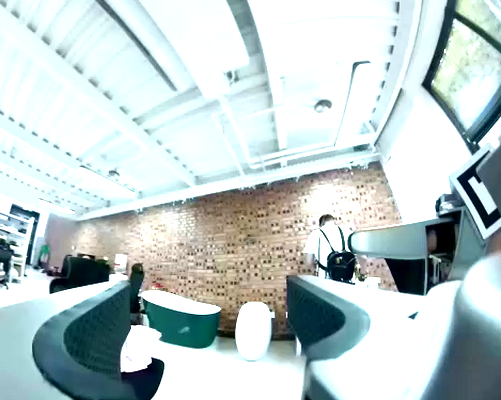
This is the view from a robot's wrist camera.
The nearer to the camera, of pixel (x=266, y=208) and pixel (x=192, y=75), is pixel (x=192, y=75).
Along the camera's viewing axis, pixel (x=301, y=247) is two hundred thirty-nine centimetres out.
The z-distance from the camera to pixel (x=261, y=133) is two hundred thirty-six centimetres.
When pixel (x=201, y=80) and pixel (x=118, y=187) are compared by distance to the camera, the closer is pixel (x=201, y=80).
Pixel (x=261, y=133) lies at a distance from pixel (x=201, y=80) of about one hundred thirty-three centimetres.
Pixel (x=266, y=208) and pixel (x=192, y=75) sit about two hundred fifteen centimetres from each other.
